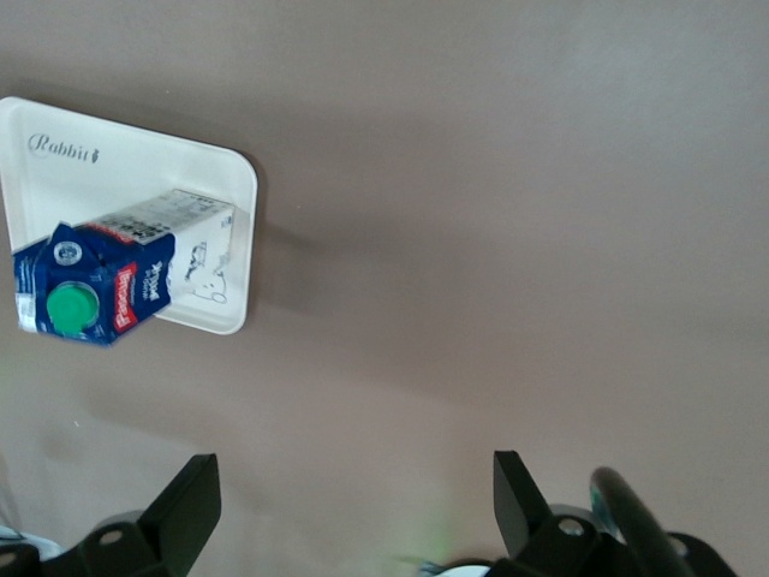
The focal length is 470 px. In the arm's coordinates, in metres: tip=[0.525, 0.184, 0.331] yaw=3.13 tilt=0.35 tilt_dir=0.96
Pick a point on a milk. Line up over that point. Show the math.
Milk: pixel (115, 283)
Spot straight below the gripper: (439, 221)
Error right in the picture ≈ -0.229 m
Error up in the picture ≈ -0.011 m
Picture right, in the arm's axes = (cos(yaw), sin(yaw)) = (cos(3.13), sin(3.13)) = (-1.000, 0.012)
Picture up, in the arm's axes = (-sin(yaw), cos(yaw)) = (-0.012, -1.000)
Move = error right × picture right + error up × picture up = -0.229 × (-1.000, 0.012) + (-0.011) × (-0.012, -1.000) = (0.229, 0.008) m
Goal = tip + move = (0.525, 0.184) + (0.229, 0.008) = (0.754, 0.192) m
Length of the move = √(0.229² + 0.008²) = 0.229 m
Lined up to begin with (within 0.02 m)? 0.229 ≥ 0.02, so no
